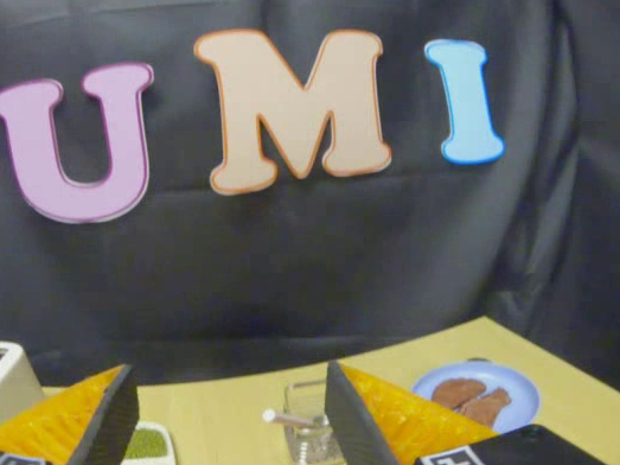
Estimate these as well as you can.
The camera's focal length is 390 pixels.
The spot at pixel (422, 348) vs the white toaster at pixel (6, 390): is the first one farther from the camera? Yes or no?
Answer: Yes
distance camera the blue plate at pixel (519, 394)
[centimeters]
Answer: Its depth is about 47.2 cm.
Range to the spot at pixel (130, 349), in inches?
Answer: That's 24.9 in.
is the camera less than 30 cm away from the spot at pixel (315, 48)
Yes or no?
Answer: No
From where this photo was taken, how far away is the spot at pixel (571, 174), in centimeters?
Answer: The spot at pixel (571, 174) sits about 93.0 cm away.
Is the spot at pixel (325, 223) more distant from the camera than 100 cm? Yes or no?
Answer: No
